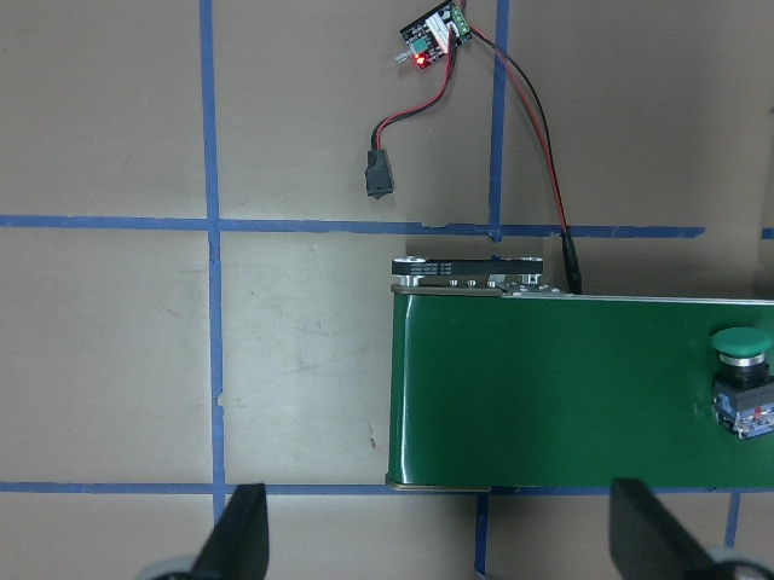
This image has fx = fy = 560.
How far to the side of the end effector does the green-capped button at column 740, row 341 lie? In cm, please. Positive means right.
24.7

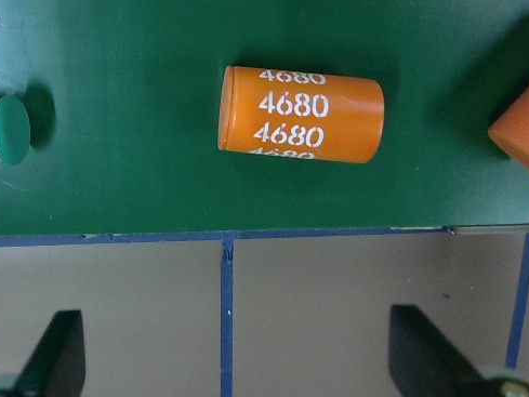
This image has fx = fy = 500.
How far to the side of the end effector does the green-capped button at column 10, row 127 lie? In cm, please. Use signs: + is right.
-11.2

